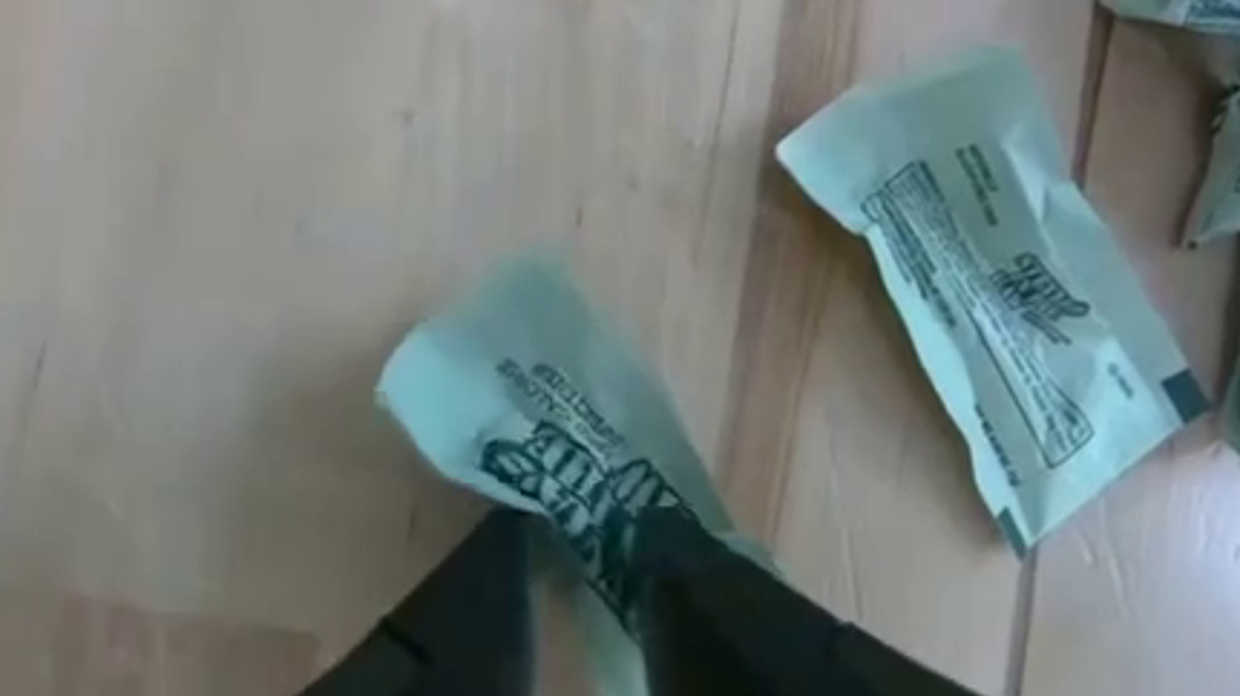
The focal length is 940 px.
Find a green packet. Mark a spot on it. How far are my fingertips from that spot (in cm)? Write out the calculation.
Where the fingertips would meet: at (605, 556), depth ≈ 10.9 cm
Green packet: at (927, 156), depth ≈ 11.4 cm
Ahead = object depth - fingertip depth = 11.4 - 10.9 = 0.5 cm
Right of the fingertips ≈ 4.0 cm
Down from the fingertips ≈ -4.8 cm
Straight-line distance = √(ahead² + right² + down²) = √(0.5² + 4.0² + (-4.8)²) = 6.3 cm
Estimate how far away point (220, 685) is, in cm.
10.4
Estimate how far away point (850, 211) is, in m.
0.11
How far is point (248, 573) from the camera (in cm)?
10.5
